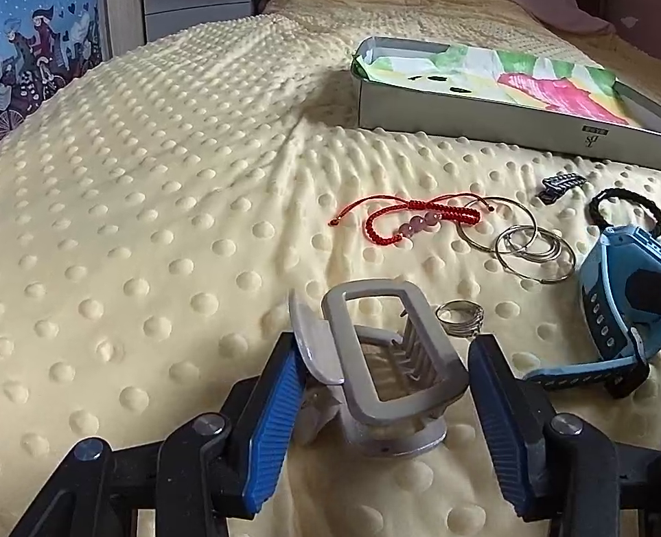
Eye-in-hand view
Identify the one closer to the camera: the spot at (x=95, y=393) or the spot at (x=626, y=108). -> the spot at (x=95, y=393)
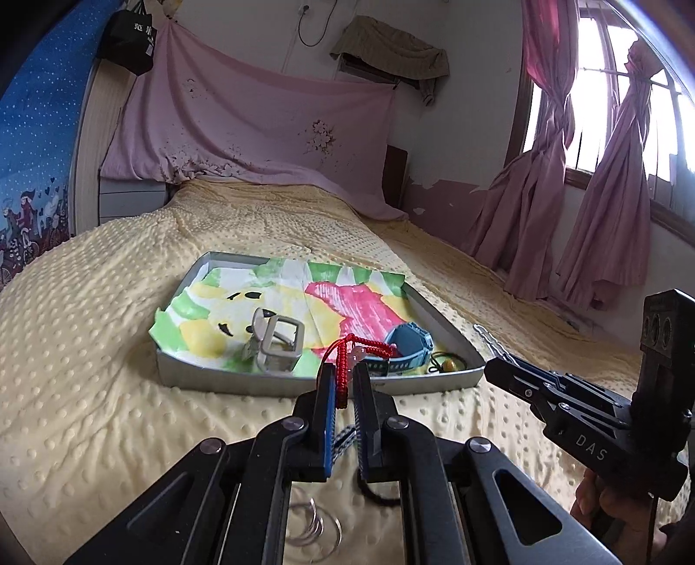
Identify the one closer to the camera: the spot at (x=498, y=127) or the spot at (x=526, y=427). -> the spot at (x=526, y=427)
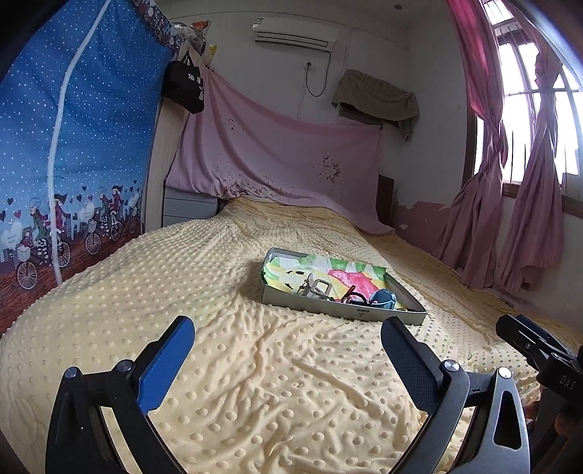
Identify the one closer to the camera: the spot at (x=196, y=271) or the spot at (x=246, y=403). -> the spot at (x=246, y=403)
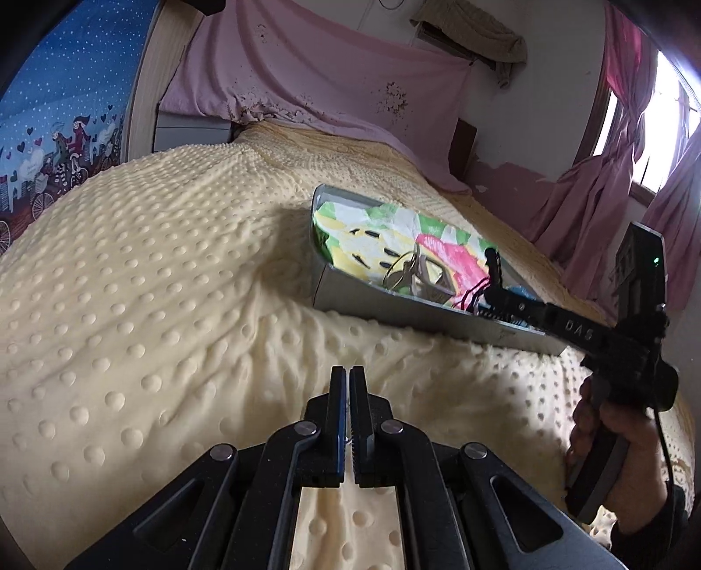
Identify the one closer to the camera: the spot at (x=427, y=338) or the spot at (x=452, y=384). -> the spot at (x=452, y=384)
